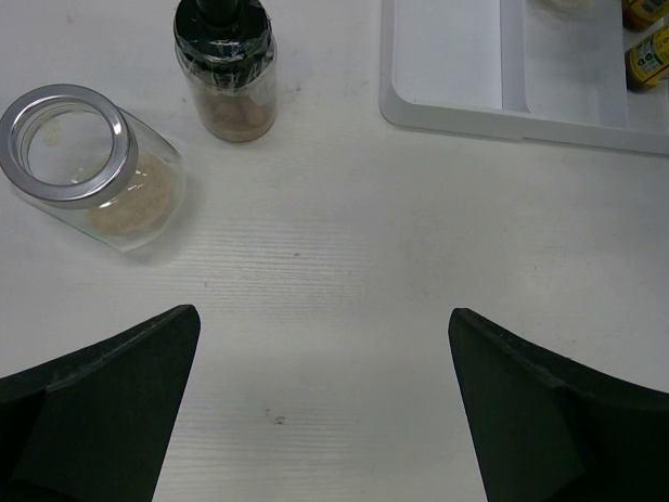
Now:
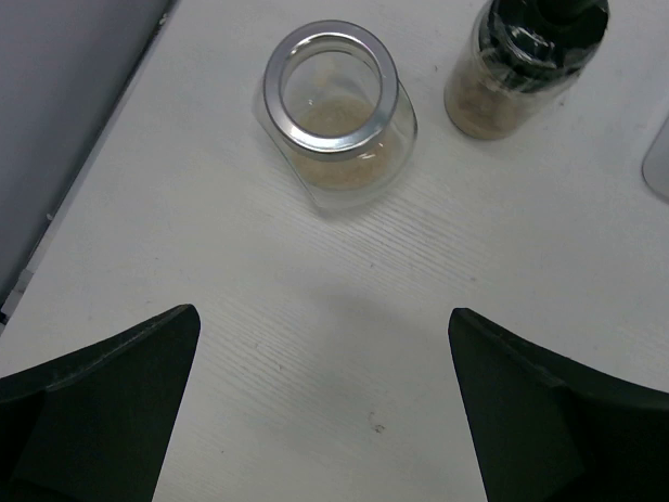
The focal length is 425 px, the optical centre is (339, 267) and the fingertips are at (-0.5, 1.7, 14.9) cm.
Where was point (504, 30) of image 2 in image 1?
[190, 46]
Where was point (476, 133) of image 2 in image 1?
[241, 138]
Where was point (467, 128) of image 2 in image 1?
[232, 136]
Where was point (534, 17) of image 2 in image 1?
[207, 28]
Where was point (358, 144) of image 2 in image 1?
[112, 178]
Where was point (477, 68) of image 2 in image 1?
[196, 83]
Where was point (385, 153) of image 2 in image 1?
[163, 182]
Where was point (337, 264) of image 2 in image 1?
[174, 296]
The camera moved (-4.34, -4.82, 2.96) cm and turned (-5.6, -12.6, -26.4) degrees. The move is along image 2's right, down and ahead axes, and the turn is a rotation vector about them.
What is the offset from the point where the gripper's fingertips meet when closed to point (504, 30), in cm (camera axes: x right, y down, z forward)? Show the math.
In image 1: (190, 46)
Lens distortion: small
Corrected for the turn = (190, 46) rotated by (5.6, 12.6, 26.4) degrees = (405, -27)
Disparity in x = 405 - 504 = -99 px
Pixels from centre = 405 - 339 = 66 px
Depth = (focal length * move right - pixels from centre * move ahead) / disparity = (425 * (-4.34) - 66 * 2.96) / (-99) = (-1844.5 - 195.36) / (-99) = -2039.86 / (-99) = 20.6 cm
Right of the camera ≈ 8.1 cm
Down from the camera ≈ -11.6 cm
Offset = (right, down, depth) - fingertips = (8.1, -11.6, 20.6) - (-0.5, 1.7, 14.9) = (8.6, -13.3, 5.7) cm
Between the fingers? no
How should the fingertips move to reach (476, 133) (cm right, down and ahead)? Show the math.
In image 1: (241, 138)
Lens distortion: small
Corrected for the turn = (241, 138) rotated by (5.6, 12.6, 26.4) degrees = (410, 84)
Disparity in x = 410 - 476 = -66 px
Pixels from centre = 410 - 339 = 71 px
Depth = (focal length * move right - pixels from centre * move ahead) / disparity = (425 * (-4.34) - 71 * 2.96) / (-66) = (-1844.5 - 210.16) / (-66) = -2054.66 / (-66) = 31.1 cm
Right of the camera = (x - centre x) * depth / focal length = (476 - 339) * 31.1 / 425 = 10.0 cm
Down from the camera = (y - centre y) * depth / focal length = (133 - 267) * 31.1 / 425 = -9.8 cm
Offset = (right, down, depth) - fingertips = (10.0, -9.8, 31.1) - (-0.5, 1.7, 14.9) = (10.5, -11.5, 16.2) cm
Between the fingers? no
